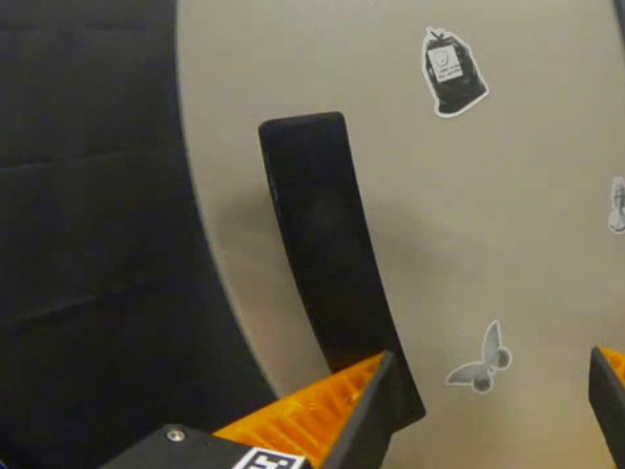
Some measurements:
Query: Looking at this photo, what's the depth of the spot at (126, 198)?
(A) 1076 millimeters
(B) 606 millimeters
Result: (A) 1076 millimeters
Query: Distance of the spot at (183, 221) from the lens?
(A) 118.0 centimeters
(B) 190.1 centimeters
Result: (A) 118.0 centimeters
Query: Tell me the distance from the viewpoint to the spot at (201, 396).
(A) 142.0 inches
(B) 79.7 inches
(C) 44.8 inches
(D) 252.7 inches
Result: (C) 44.8 inches
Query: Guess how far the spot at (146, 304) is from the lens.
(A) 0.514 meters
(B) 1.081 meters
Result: (B) 1.081 meters
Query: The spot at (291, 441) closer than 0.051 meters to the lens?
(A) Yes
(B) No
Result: (B) No
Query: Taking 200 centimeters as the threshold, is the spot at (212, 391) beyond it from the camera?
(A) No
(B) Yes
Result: (A) No
